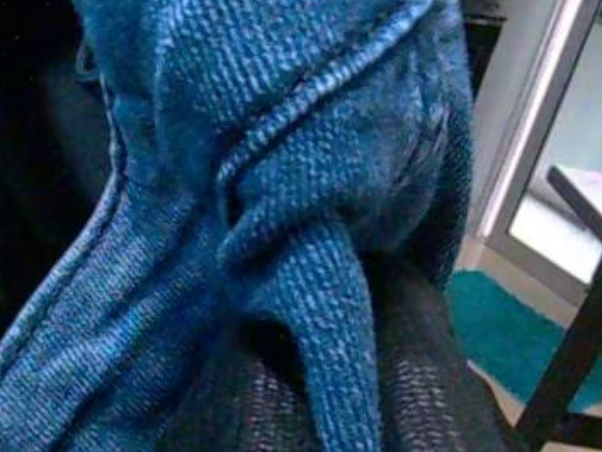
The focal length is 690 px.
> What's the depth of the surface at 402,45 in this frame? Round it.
7 centimetres.
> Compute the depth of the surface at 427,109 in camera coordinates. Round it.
8 centimetres.
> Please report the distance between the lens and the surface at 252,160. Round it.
7 centimetres.
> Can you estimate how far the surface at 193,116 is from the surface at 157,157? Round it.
2 centimetres.
